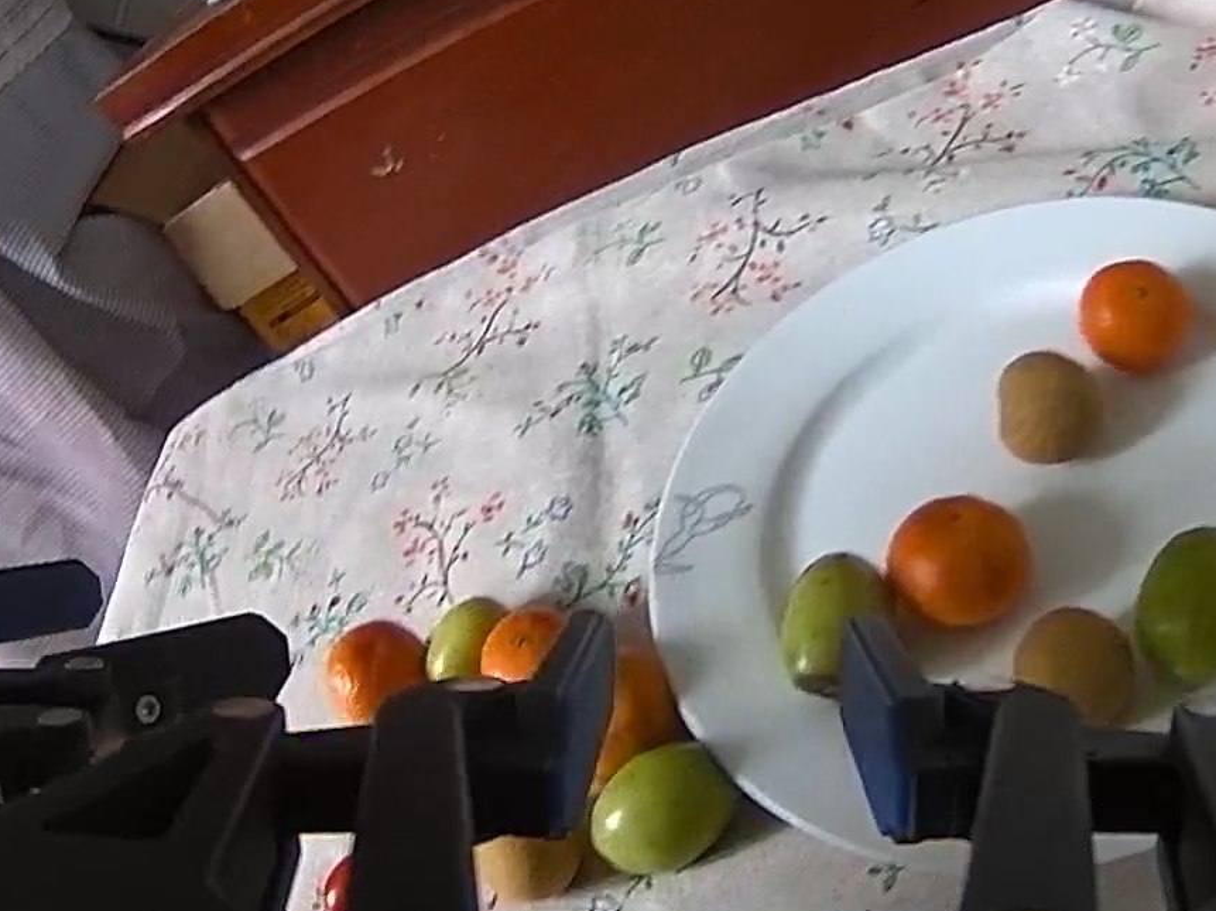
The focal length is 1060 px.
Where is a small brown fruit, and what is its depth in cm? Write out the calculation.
Pixel: (1048, 400)
Opposite edges: (1047, 350), (1047, 463)
Apparent span = 463 - 350 = 113 px
Real span: about 2.8 cm
Depth = focal length * real span / apparent span = 1060 * 2.8 / 113 = 26.3 cm
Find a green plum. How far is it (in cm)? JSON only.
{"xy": [671, 801], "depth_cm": 22.2}
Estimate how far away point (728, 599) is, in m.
0.267
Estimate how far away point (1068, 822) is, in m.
0.071
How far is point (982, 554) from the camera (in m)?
0.226
